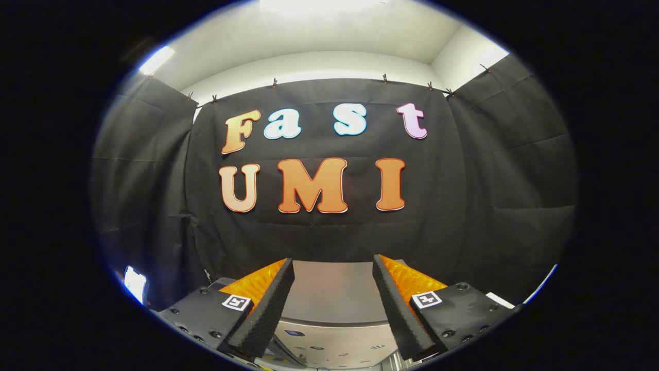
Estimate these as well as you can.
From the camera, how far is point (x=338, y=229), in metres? The camera is 0.952 m from point (x=338, y=229).
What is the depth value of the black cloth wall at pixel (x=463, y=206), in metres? Approximately 0.867 m.
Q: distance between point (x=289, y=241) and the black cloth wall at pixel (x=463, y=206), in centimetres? About 114.9 cm.
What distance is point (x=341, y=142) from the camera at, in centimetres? I'd estimate 96.5 cm.
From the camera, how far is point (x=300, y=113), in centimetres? Around 101.0 cm.
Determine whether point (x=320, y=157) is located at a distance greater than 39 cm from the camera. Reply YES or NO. YES
